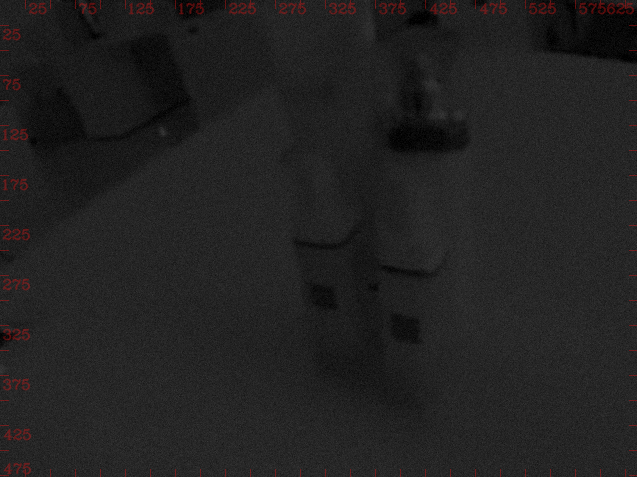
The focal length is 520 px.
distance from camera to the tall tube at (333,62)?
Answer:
~23.0 centimeters
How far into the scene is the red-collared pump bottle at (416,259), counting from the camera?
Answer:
~21.0 centimeters
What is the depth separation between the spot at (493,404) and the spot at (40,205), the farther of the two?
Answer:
~169.2 centimeters
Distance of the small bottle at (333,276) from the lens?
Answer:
~24.8 centimeters
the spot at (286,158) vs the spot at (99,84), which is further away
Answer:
the spot at (99,84)
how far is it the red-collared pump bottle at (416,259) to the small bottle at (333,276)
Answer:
~5.2 centimeters
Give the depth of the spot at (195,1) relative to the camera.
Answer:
~286.6 centimeters
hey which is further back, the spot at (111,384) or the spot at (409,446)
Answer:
the spot at (111,384)
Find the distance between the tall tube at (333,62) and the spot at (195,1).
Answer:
~304.7 centimeters
